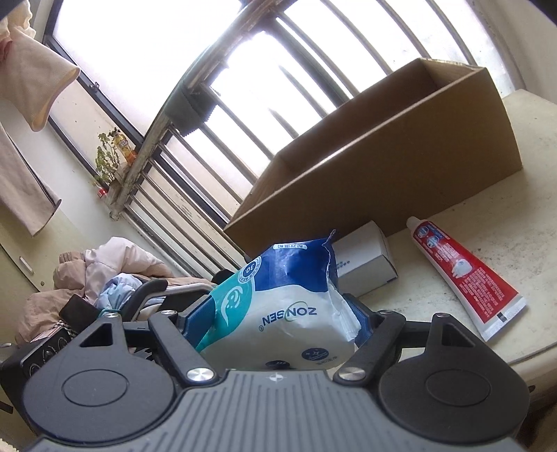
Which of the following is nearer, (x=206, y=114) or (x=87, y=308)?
(x=87, y=308)

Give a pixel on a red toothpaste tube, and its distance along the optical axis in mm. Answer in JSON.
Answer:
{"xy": [466, 274], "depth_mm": 164}

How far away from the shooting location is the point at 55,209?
839mm

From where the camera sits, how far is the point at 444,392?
43 millimetres

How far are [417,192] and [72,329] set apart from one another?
0.71m

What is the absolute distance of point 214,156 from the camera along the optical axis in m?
1.01

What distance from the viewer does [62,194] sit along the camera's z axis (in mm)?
1239

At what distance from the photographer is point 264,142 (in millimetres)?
891

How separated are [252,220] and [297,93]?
59.7cm

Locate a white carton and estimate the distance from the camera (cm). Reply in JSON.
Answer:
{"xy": [366, 264], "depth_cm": 24.2}

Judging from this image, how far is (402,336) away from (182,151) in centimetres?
116.1

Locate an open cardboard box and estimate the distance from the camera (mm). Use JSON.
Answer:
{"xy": [400, 167], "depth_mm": 238}

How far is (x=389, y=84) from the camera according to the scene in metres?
0.43

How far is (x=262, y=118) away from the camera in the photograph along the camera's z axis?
0.84 m

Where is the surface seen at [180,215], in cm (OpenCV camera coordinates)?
(-50.8, -12.1, 131.8)

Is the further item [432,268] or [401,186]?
[401,186]

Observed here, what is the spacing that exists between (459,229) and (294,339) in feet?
0.72

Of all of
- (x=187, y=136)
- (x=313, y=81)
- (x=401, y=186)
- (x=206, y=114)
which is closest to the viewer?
(x=401, y=186)

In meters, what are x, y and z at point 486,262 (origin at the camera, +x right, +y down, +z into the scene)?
(0.183, 0.021, 0.171)

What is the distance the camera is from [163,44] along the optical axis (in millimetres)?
795
